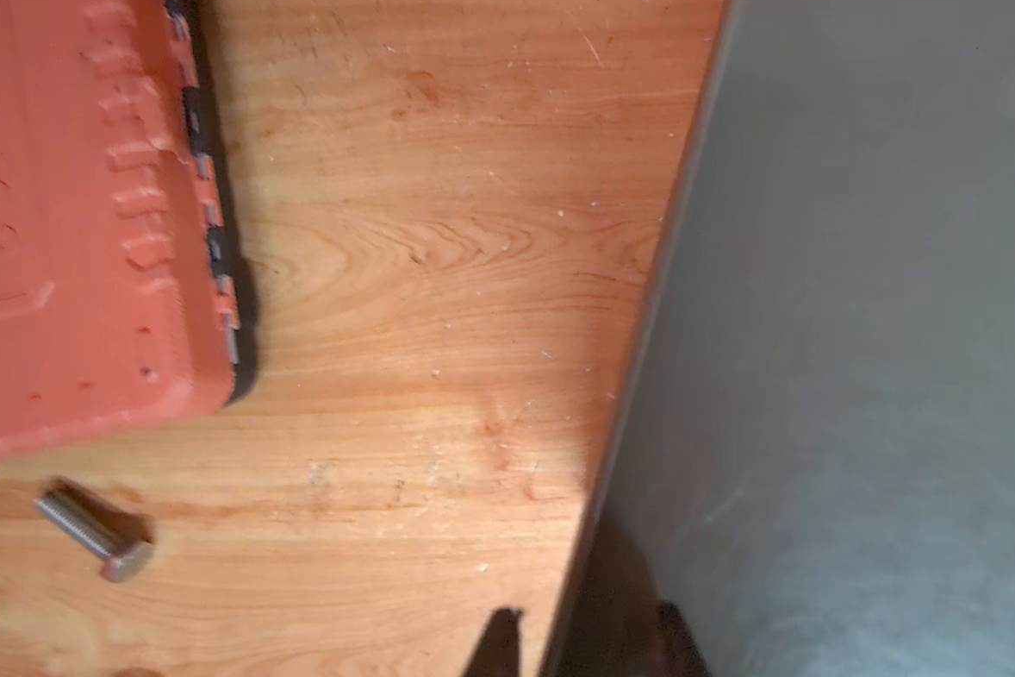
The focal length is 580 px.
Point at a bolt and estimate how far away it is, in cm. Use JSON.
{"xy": [121, 549], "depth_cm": 31.0}
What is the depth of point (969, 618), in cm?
9.1
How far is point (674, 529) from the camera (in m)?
0.09
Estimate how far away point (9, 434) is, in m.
0.27
